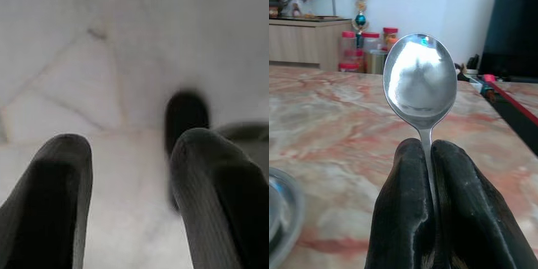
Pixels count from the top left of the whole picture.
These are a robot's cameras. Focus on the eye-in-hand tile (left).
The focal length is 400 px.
Query: Pixel (146,39): how much farther than pixel (31,166)?
Result: Pixel (146,39) is more remote from the camera than pixel (31,166) by 53.9 cm.
Query: What distance separates pixel (54,117) from the camera?
Result: Along the camera's viewing axis, pixel (54,117) is 65.0 cm out.
Query: i need the depth for pixel (151,141)
Result: Looking through the camera, pixel (151,141) is about 65.2 cm away.
Query: What's the as-the-crow-flies distance from pixel (151,141) to pixel (146,39)?
Result: The direct distance between pixel (151,141) and pixel (146,39) works out to 16.2 cm.
Query: Compute the depth of pixel (237,78) in camera coordinates.
Result: The image puts pixel (237,78) at a depth of 63.7 cm.
